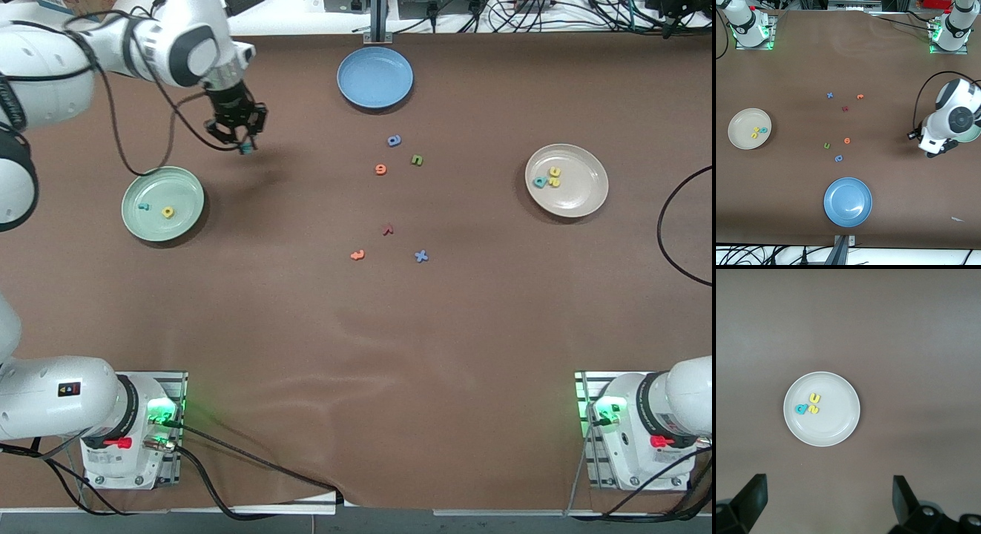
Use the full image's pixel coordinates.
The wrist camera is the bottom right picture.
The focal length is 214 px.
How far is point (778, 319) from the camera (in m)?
0.54
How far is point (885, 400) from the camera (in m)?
0.58
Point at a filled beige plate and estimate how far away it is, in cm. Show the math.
Location: (833, 432)
Opposite edges: (783, 409), (860, 409)
Apparent size = 860 - 783 = 77 px
True size ≈ 19.9 cm
Depth = focal length * true size / apparent size = 214 * 19.9 / 77 = 55.3 cm
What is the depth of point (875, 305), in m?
0.54
